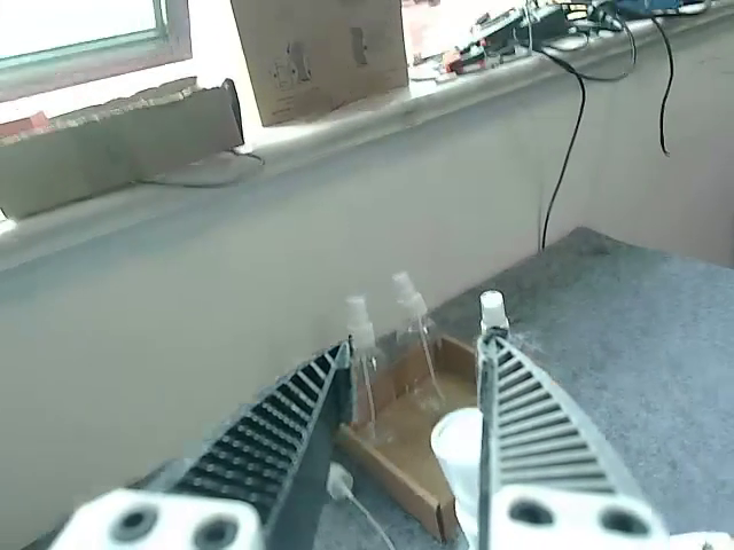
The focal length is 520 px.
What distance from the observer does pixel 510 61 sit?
59.3 centimetres

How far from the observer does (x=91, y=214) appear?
39.9 centimetres

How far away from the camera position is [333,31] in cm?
51.9

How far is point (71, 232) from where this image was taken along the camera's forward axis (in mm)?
400

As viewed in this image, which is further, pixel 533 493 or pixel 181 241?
pixel 181 241

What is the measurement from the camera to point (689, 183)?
928 mm

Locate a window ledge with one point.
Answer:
(345, 115)

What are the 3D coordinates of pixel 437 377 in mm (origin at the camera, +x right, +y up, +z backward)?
(77, -111, -557)

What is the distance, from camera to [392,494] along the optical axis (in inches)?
16.81

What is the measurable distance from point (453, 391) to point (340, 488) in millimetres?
160

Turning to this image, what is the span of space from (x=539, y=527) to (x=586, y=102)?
75.5 centimetres

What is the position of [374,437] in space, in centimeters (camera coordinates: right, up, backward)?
(0.8, -15.8, -50.1)

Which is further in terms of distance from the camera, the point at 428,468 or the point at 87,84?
the point at 87,84

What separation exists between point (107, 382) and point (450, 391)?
0.330 meters

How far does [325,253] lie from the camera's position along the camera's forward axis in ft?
1.855

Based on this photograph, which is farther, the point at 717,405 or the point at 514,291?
the point at 514,291

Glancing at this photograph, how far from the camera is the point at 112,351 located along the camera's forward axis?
18.59 inches

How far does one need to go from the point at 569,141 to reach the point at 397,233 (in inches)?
11.97
